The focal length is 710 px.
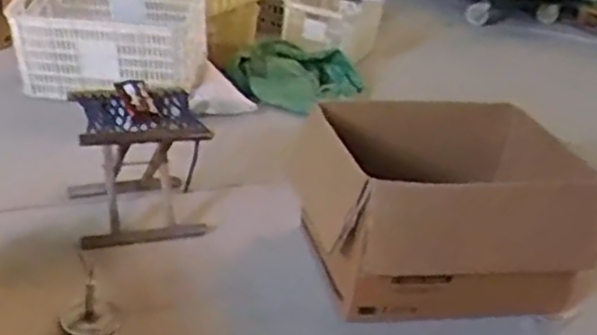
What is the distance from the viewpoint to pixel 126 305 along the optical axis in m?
1.588

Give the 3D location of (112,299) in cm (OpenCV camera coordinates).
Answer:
(-41.0, 29.2, 155.1)

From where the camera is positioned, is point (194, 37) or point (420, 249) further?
point (194, 37)

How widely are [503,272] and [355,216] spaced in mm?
411

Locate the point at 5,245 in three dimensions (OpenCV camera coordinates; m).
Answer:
(-0.727, 0.195, 1.717)

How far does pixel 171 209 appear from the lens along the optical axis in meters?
1.838

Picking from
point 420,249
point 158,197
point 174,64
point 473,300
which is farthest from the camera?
point 174,64

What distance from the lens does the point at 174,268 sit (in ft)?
5.675

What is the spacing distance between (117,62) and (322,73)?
91.6cm

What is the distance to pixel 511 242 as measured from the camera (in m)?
1.578

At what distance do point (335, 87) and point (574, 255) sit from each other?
4.713 ft

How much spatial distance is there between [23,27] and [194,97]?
0.644 metres

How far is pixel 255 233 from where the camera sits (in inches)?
71.64

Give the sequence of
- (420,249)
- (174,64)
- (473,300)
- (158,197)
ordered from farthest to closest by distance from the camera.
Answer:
1. (174,64)
2. (158,197)
3. (473,300)
4. (420,249)

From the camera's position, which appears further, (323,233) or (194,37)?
(194,37)

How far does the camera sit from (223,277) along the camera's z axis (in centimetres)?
174.4

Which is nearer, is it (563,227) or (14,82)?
(563,227)

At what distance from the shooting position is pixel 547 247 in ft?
5.316

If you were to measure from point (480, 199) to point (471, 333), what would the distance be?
39.1 cm

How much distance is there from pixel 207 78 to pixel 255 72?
0.267 meters

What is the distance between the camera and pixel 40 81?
2527mm

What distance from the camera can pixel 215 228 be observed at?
1.808 m

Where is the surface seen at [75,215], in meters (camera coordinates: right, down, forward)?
(-0.573, 0.123, 1.794)
